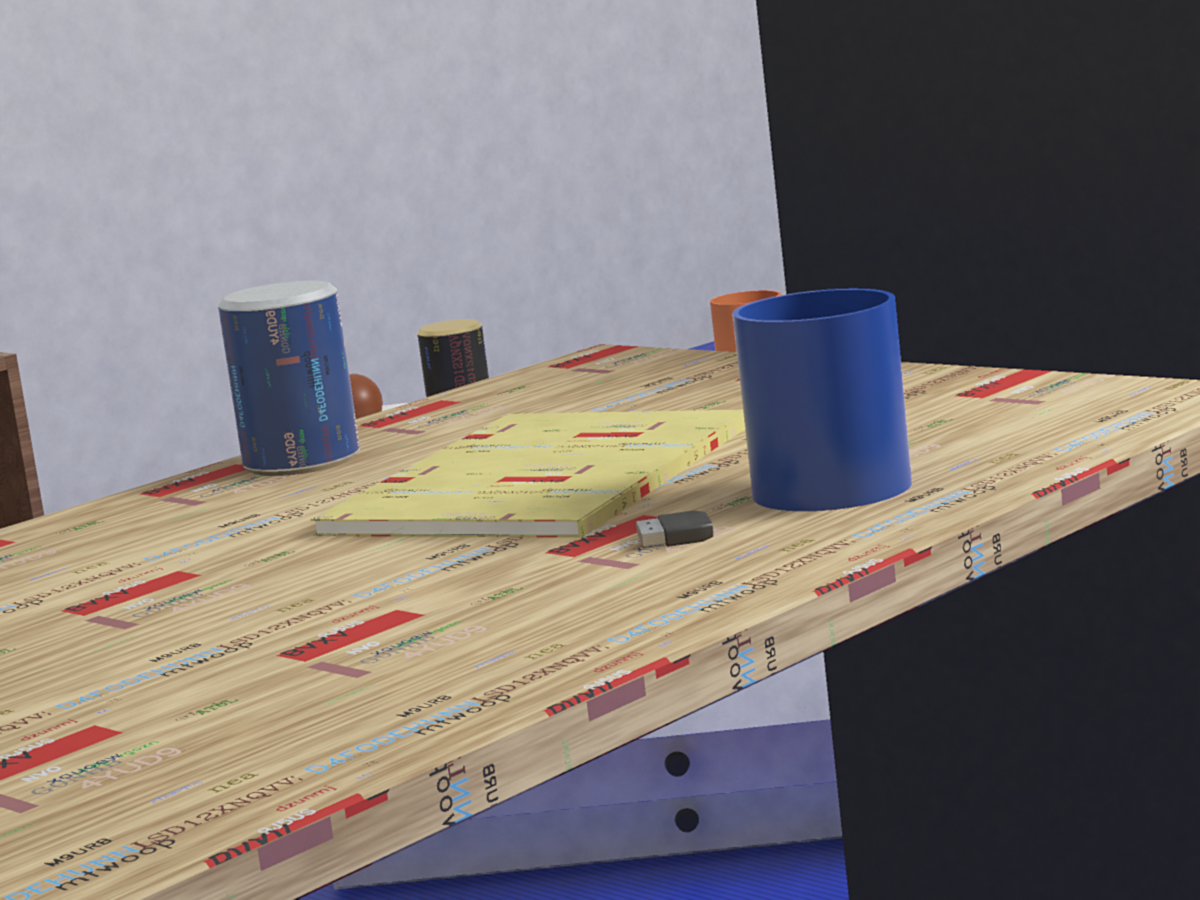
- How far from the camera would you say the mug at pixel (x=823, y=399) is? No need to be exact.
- approximately 1.3 metres
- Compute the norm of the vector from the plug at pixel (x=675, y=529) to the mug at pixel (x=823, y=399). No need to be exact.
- approximately 0.1 metres
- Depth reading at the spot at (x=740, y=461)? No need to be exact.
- approximately 1.4 metres
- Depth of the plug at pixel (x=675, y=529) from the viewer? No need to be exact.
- approximately 1.3 metres
